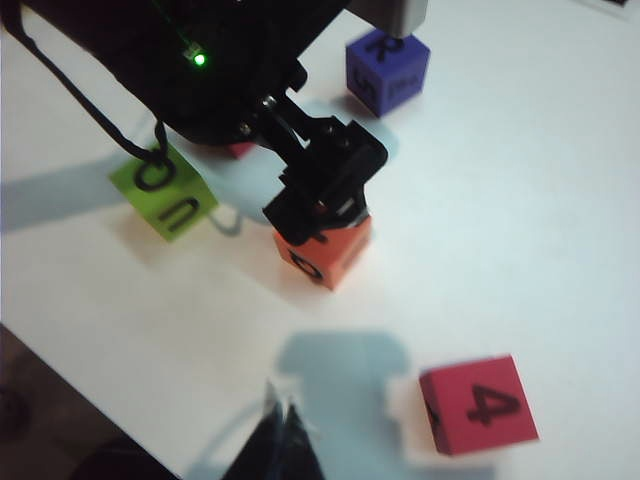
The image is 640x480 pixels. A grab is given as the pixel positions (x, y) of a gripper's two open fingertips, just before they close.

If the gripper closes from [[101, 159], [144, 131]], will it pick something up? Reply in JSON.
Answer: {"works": true}

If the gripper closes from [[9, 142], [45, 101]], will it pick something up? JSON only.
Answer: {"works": false, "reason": "misses"}

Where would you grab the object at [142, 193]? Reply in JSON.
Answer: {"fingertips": [[113, 158], [141, 142]]}

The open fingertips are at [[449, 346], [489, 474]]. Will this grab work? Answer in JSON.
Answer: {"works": true}

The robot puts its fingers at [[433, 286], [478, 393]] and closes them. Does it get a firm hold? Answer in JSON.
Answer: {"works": false, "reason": "finger_hits_object"}

